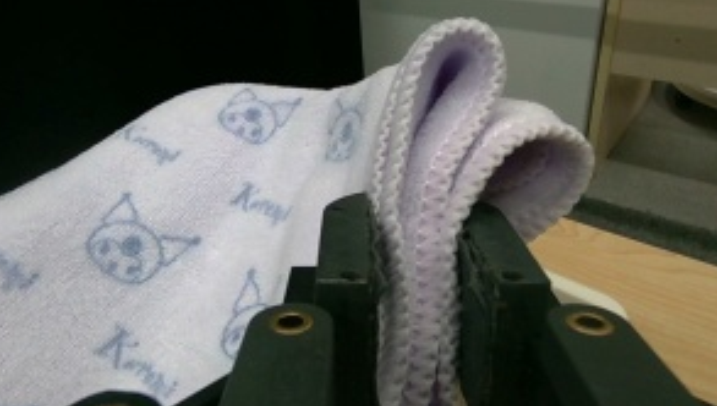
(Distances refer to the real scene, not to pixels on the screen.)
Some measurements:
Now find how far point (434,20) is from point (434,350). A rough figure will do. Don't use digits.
fifty-seven inches
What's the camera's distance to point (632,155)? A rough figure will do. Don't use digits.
sixty inches
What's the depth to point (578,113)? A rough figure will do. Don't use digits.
fifty-three inches
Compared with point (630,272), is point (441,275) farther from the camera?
no
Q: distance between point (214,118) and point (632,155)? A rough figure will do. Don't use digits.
sixty-two inches
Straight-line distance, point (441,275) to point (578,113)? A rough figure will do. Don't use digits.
fifty-five inches
